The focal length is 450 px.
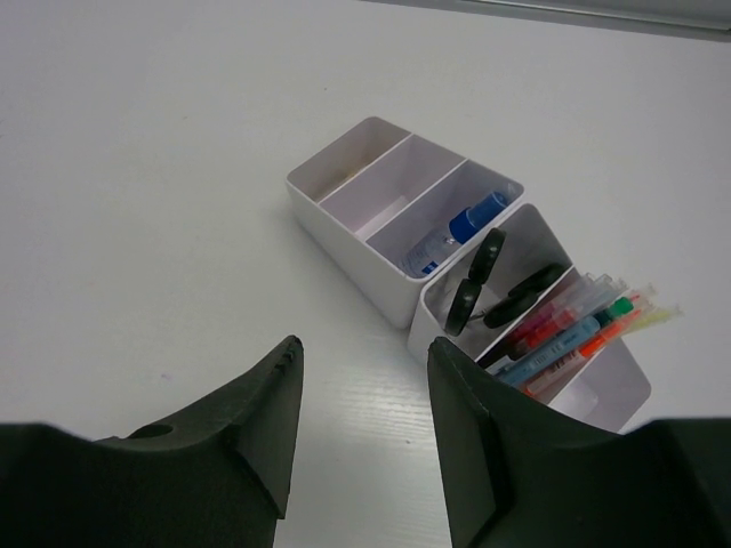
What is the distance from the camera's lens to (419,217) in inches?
12.03

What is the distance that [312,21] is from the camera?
0.488m

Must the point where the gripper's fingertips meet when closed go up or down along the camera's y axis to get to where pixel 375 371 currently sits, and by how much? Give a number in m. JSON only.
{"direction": "down", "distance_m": 0.053}

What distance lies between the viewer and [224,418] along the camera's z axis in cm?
8.1

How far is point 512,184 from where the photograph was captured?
0.279 meters

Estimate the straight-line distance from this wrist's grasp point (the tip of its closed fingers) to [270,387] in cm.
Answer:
5.4

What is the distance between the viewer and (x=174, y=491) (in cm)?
5.2

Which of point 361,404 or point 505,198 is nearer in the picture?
point 505,198

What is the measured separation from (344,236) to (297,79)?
246 mm

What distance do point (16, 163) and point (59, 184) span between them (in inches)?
2.00

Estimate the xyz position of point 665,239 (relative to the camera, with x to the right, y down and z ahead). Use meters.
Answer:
(0.270, -0.035, 0.409)

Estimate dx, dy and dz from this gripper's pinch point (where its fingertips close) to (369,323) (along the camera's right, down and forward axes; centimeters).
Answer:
(0.1, 1.6, 22.7)

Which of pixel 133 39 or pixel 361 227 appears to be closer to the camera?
pixel 361 227

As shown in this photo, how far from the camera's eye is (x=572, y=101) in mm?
459

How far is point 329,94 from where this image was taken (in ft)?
1.493

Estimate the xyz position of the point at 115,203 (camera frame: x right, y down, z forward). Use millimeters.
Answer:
(-235, -67, 410)

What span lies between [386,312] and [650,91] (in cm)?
37.5

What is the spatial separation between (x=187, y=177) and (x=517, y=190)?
30.2 centimetres

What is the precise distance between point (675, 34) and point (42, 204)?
2.247 ft

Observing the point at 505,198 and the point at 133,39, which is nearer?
the point at 505,198

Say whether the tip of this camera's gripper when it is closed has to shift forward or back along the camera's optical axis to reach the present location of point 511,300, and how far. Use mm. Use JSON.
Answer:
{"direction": "forward", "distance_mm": 129}

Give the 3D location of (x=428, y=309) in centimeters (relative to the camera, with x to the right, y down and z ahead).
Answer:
(3.2, 1.8, 25.1)

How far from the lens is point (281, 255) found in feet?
1.296

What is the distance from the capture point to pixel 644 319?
0.855 ft

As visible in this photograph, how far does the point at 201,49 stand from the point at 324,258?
0.276 metres

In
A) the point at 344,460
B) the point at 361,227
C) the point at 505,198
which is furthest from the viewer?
the point at 361,227

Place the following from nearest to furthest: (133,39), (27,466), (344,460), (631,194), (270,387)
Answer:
(27,466) < (270,387) < (344,460) < (631,194) < (133,39)
